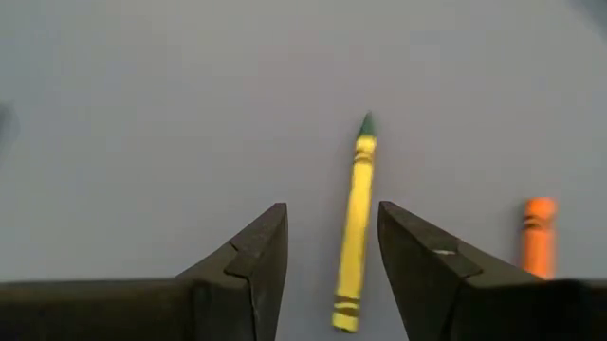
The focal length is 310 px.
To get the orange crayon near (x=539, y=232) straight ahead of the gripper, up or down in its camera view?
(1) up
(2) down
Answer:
2
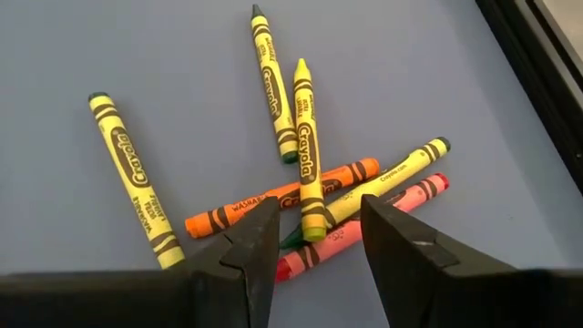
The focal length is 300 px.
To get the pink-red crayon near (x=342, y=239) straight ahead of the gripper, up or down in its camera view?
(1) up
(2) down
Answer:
2
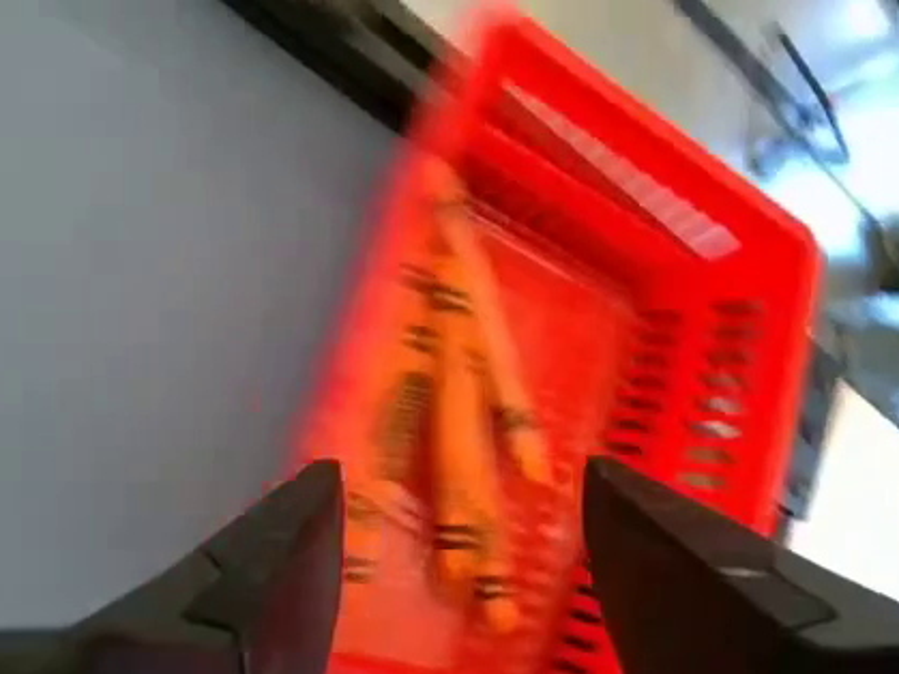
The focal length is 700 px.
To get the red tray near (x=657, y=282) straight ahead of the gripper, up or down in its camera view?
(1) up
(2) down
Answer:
1
